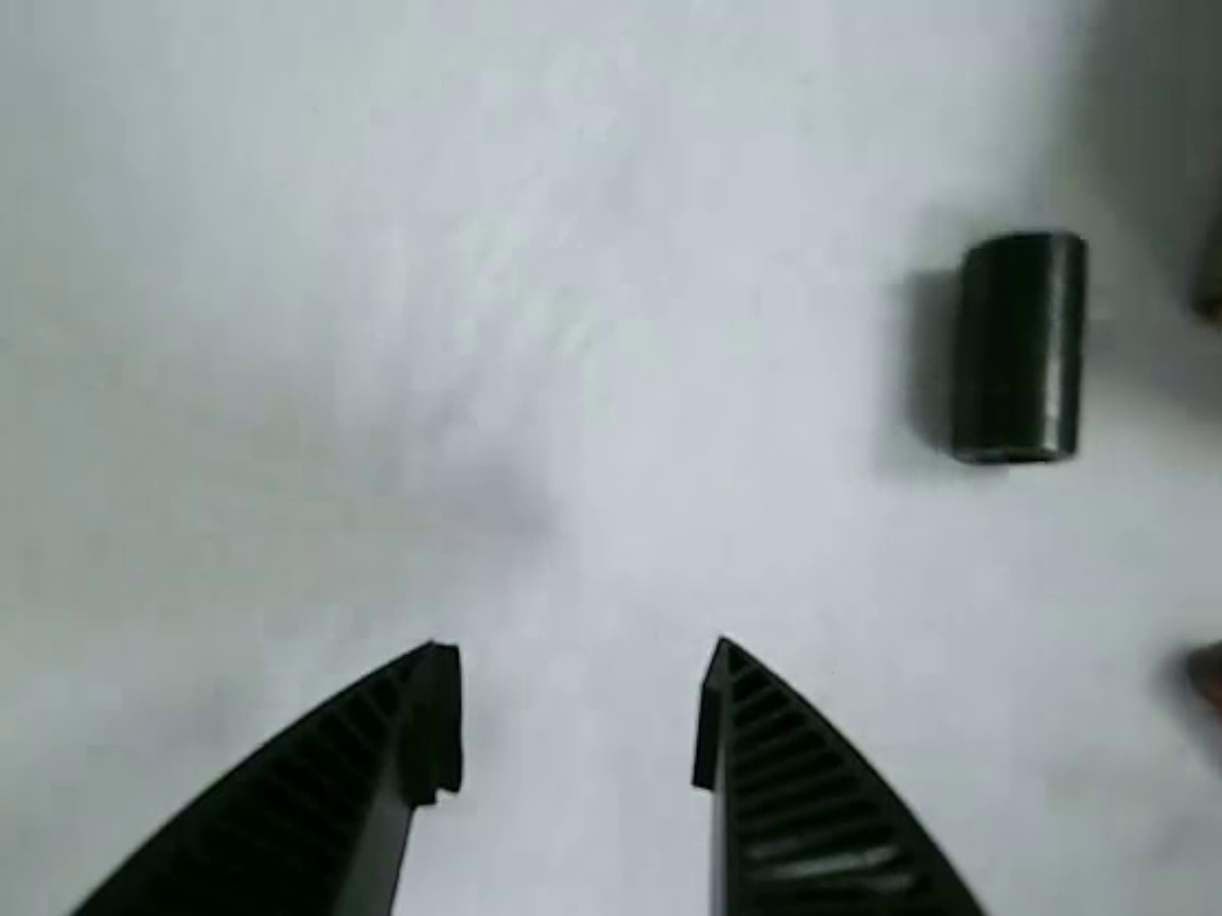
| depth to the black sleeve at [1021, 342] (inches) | 6 |
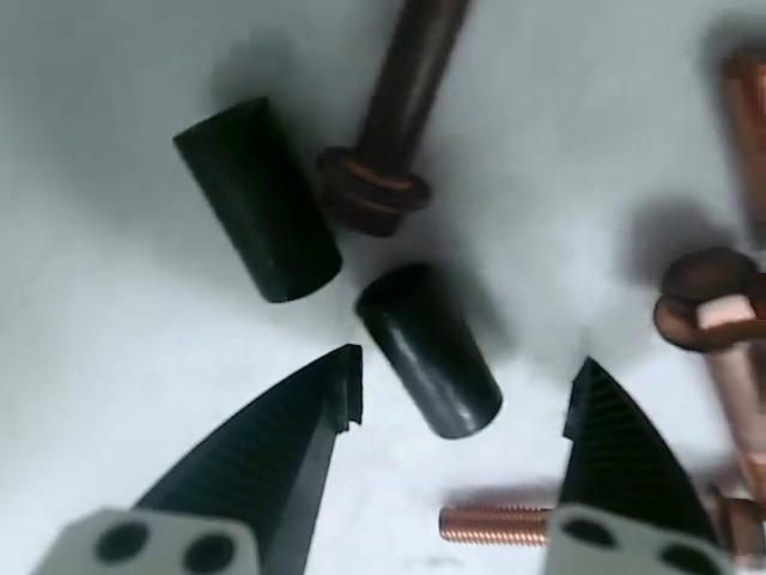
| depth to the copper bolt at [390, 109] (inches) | 4 |
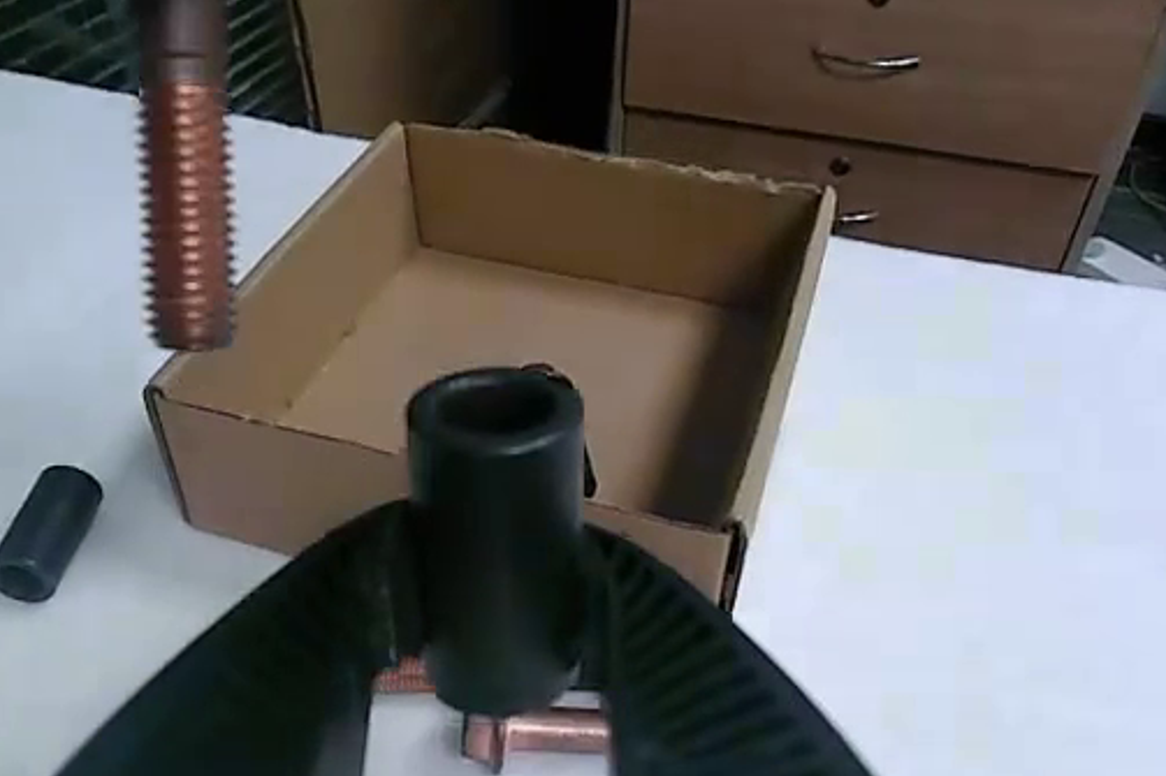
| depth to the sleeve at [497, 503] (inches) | 5 |
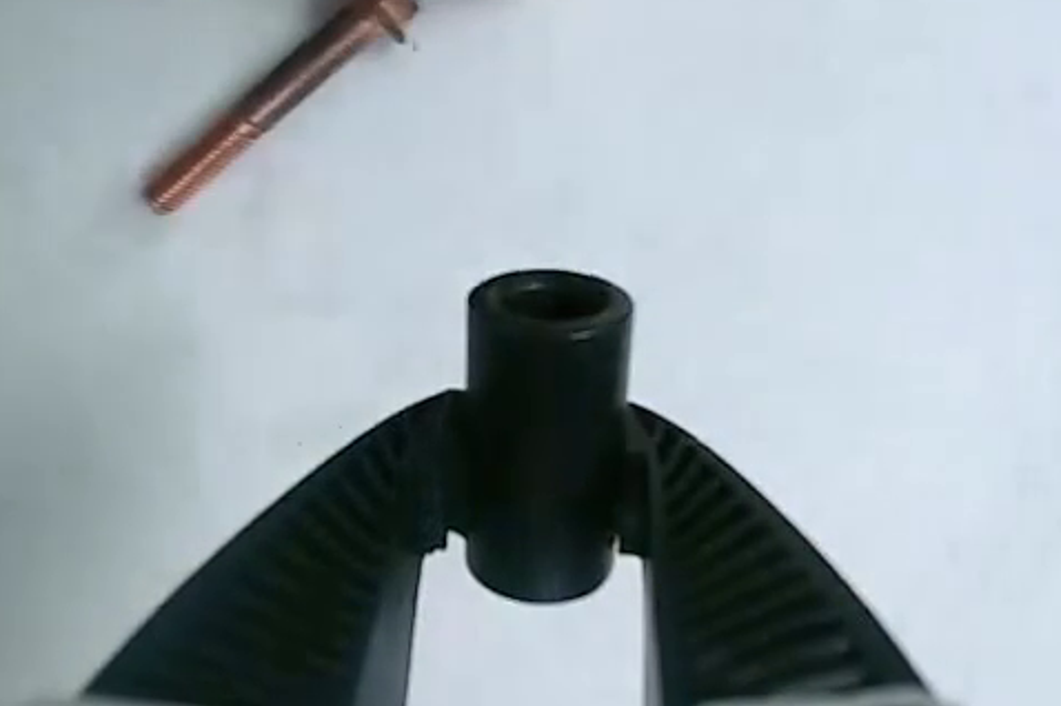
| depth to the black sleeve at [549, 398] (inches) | 5 |
